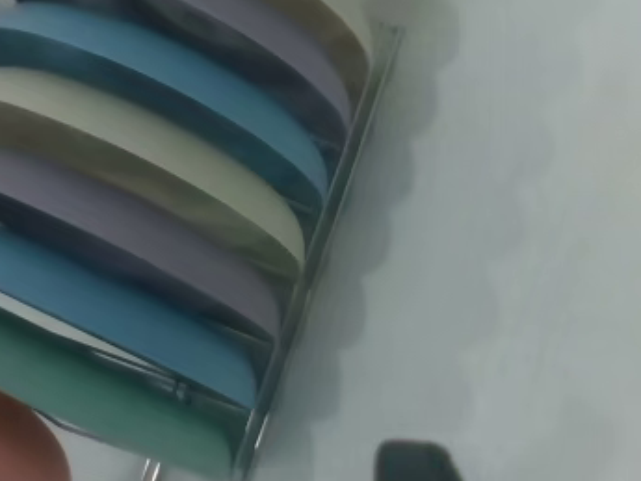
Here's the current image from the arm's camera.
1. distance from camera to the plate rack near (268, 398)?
Close to 56.9 centimetres.
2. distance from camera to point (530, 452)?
Close to 44.3 centimetres.
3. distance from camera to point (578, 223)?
Close to 46.9 centimetres.
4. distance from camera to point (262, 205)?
Close to 51.6 centimetres.
